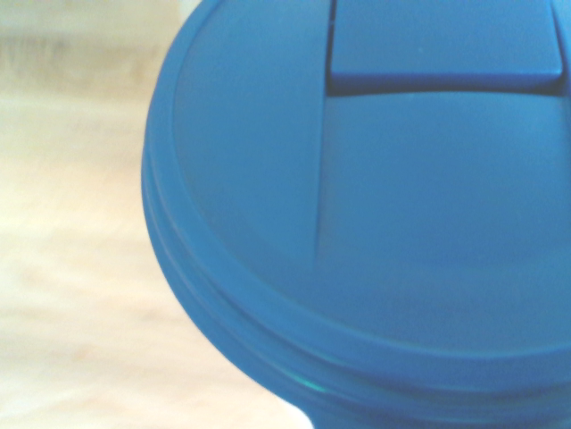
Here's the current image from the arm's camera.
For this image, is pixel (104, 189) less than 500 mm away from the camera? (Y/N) Y
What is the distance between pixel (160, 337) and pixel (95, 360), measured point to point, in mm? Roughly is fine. Approximately 43 mm
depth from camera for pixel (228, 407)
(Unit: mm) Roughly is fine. Approximately 350 mm
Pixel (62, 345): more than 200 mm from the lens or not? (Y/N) Y
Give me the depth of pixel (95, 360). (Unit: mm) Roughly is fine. Approximately 353 mm
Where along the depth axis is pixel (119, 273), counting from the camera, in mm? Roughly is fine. Approximately 364 mm
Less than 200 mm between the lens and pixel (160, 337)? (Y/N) N
